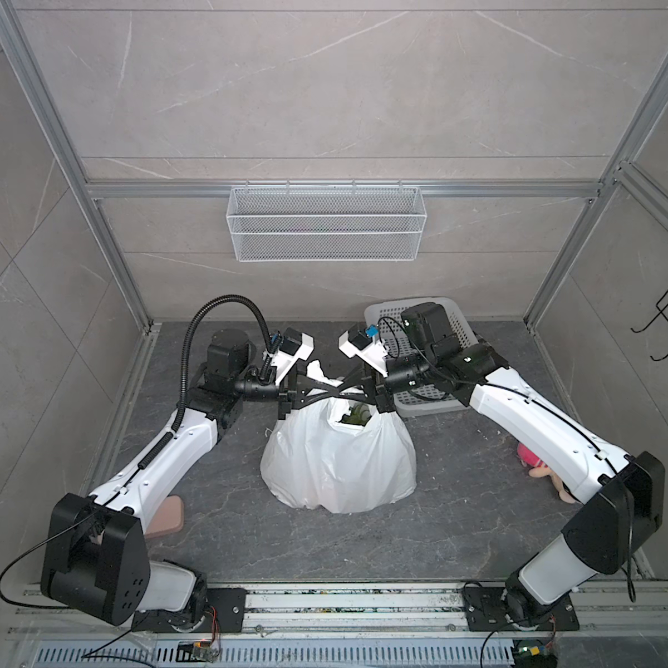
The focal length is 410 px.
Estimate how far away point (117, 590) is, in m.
0.413
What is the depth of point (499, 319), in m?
1.265
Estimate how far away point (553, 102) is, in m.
0.822
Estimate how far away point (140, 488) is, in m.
0.462
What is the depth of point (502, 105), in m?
0.818
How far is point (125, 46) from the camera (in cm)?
74.1
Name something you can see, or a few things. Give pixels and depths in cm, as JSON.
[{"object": "aluminium mounting rail", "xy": [358, 625], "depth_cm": 74.3}]
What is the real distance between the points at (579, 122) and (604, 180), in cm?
16.1
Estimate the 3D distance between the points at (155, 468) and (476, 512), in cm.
68.9
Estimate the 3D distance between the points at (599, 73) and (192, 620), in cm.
124.2
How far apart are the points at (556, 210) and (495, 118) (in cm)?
30.4
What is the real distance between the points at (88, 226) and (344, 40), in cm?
70.3
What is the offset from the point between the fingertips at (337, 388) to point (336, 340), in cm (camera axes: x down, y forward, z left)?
-8.2, -5.5, 0.3
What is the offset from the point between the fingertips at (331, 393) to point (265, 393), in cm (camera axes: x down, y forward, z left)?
-0.3, -4.4, 10.9
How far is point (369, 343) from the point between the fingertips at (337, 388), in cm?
11.7
